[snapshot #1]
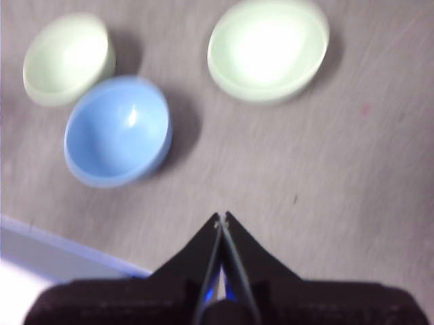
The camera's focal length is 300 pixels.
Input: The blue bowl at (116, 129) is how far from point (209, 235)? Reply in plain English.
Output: Estimated: 35 cm.
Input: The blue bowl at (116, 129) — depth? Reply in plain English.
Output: I'd estimate 42 cm.
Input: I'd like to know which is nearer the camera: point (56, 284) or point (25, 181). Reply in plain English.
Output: It's point (56, 284).
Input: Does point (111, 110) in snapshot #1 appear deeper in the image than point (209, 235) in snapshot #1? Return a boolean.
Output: true
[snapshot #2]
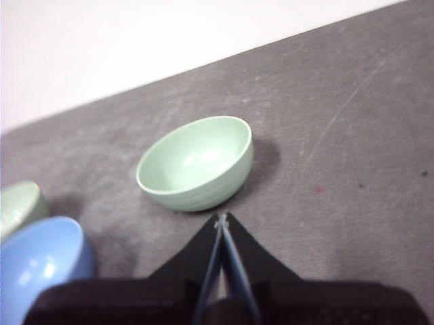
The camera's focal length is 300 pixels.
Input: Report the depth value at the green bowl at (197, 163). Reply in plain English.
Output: The camera is 39 cm from the green bowl at (197, 163).
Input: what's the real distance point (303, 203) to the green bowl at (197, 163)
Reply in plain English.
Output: They're about 15 cm apart.
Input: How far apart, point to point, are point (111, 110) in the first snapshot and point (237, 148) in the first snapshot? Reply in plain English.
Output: About 18 cm.
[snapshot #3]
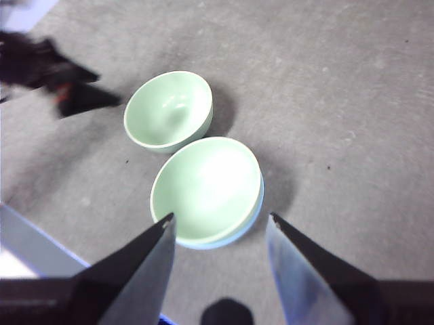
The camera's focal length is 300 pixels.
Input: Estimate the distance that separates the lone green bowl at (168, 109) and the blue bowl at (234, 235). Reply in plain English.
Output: Just about 26 cm.
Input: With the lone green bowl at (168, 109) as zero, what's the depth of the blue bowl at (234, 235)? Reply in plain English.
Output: Around -17 cm, I think.
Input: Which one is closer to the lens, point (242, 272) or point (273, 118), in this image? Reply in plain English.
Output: Point (242, 272).
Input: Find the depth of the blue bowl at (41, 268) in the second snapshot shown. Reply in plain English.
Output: Its depth is about 34 cm.
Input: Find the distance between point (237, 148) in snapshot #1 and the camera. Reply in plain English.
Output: Somewhere near 38 cm.
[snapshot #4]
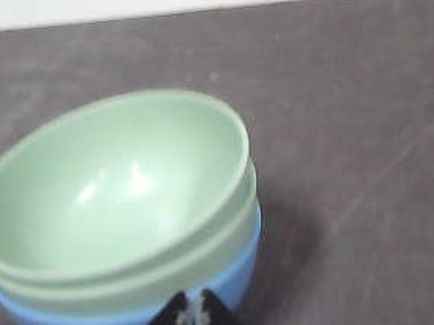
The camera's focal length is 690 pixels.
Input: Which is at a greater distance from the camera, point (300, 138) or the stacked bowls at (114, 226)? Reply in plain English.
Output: Point (300, 138) lies farther out.
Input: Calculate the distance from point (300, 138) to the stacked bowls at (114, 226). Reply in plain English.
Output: Roughly 17 cm.
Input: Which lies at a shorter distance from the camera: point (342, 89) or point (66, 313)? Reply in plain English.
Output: Pretty sure it's point (66, 313).
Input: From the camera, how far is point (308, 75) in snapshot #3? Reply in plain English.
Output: Maybe 47 cm.
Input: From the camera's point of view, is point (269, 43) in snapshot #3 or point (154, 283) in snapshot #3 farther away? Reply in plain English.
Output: That's point (269, 43) in snapshot #3.
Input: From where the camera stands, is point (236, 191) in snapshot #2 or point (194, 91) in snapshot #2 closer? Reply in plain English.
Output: Should be point (236, 191) in snapshot #2.
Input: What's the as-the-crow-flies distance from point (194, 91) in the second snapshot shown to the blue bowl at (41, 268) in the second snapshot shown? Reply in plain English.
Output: Straight line: 44 cm.
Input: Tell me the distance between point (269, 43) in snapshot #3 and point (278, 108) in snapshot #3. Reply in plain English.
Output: Best guess: 14 cm.
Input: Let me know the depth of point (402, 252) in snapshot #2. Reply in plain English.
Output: Approximately 22 cm.
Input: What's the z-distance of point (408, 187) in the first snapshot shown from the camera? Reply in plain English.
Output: Somewhere near 32 cm.
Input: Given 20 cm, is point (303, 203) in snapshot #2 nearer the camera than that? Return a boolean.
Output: false
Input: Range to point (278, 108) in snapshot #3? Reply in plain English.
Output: It's roughly 46 cm from the lens.
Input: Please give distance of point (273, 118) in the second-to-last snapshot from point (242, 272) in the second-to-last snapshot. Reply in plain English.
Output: ~22 cm
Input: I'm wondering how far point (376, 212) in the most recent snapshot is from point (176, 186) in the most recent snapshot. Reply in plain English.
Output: Just about 13 cm.
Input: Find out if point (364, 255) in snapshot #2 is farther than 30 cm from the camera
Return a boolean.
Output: false
